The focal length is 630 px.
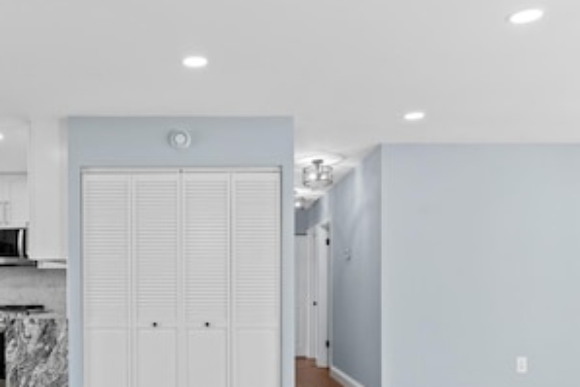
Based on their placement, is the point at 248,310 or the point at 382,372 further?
the point at 382,372

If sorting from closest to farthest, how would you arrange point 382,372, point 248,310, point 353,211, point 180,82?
point 180,82 → point 248,310 → point 382,372 → point 353,211

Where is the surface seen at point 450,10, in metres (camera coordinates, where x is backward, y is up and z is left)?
(-3.14, 0.82, -0.71)

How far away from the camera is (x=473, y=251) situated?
5.88m

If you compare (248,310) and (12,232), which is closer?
(248,310)

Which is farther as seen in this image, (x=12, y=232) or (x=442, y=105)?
(x=12, y=232)

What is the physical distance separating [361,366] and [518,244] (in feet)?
6.24

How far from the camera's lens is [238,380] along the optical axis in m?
4.62

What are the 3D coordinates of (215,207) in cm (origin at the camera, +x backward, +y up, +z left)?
(-475, -11, 57)

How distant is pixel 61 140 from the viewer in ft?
15.5

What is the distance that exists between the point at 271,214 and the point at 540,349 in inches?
112

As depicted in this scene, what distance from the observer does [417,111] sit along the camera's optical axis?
4874 millimetres

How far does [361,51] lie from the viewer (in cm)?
361

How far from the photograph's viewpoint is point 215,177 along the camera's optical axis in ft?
15.6

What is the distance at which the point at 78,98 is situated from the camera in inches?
166

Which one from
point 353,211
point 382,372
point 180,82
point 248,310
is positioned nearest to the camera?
point 180,82

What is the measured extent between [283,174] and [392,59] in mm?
1352

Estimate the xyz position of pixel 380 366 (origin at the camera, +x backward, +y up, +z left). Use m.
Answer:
(-5.67, -1.56, -0.80)

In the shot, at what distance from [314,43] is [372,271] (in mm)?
3060

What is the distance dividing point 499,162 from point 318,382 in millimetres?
3256

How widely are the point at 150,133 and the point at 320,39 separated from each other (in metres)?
1.82

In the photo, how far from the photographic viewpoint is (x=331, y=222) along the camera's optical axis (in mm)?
8095

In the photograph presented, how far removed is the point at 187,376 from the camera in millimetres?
4573
